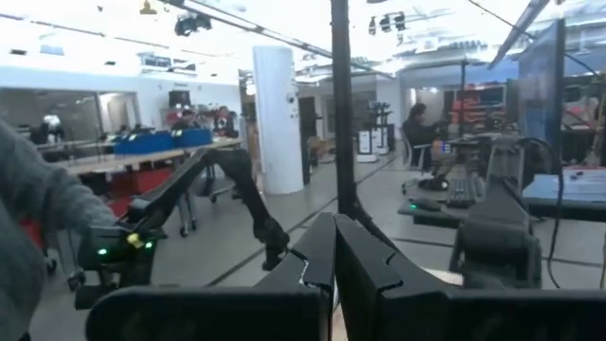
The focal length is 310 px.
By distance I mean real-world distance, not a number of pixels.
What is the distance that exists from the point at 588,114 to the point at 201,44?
4.885 m

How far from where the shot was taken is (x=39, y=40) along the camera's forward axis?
152.79 inches

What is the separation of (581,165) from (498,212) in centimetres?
99.4

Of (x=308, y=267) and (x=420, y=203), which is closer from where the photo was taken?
(x=308, y=267)

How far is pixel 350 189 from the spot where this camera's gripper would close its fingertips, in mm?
669

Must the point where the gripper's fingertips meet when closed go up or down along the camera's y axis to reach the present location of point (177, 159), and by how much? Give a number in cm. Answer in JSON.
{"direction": "up", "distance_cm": 16.5}

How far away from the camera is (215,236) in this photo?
342.2cm

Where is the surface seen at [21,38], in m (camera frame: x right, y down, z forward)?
(-3.478, -1.650, 3.743)

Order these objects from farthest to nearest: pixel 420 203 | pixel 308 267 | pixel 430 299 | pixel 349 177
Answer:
pixel 420 203, pixel 349 177, pixel 308 267, pixel 430 299

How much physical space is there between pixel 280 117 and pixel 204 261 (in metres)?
2.564

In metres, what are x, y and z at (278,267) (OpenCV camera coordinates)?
(-0.006, 0.021, 0.067)

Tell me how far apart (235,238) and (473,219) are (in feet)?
10.475

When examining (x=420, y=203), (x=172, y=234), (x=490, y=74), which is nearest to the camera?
(x=420, y=203)

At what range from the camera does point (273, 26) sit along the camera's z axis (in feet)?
14.150

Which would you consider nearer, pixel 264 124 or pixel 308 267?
pixel 308 267

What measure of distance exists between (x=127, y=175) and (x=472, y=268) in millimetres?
3390

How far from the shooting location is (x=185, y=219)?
3505mm

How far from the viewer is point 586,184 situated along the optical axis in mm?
1022

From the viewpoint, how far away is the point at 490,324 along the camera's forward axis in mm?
36

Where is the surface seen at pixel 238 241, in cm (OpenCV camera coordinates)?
(-70.3, 73.0, 326.9)

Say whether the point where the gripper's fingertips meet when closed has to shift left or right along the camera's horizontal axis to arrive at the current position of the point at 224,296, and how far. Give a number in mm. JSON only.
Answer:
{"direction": "left", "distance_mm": 20}

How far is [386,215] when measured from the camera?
3.776 m

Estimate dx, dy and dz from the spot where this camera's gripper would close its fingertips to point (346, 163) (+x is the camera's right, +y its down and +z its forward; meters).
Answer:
(0.093, -0.041, 0.651)

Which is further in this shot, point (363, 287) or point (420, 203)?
point (420, 203)

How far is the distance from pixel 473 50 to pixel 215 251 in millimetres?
4359

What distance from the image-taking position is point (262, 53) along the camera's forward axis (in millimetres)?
4520

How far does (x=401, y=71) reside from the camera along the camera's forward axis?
469.2 centimetres
